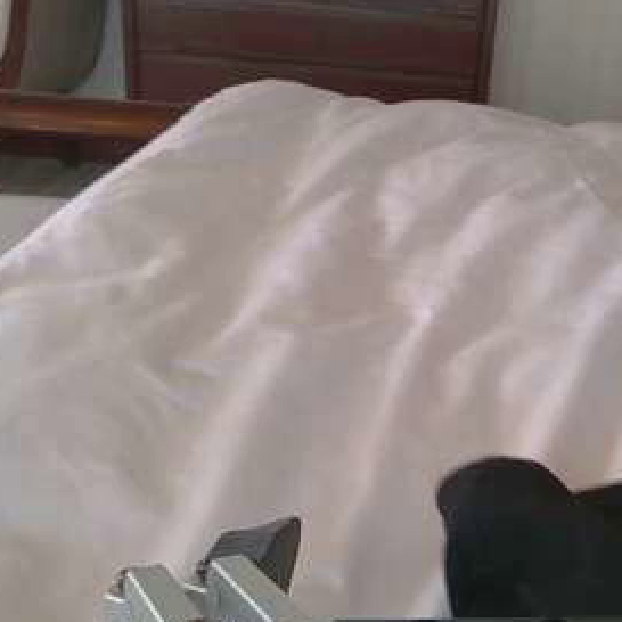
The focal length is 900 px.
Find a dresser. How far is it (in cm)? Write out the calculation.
Pixel: (358, 10)
Opposite edges: (124, 6), (495, 15)
Apparent span = sqrt((495 - 124)^2 + (15 - 6)^2) = 371 px
True span ≈ 114.1 cm
Distance = focal length * true span / apparent span = 900 * 114.1 / 371 = 276.8 cm
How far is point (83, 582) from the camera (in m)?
0.333
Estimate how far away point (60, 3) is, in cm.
267.5
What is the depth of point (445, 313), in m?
0.615
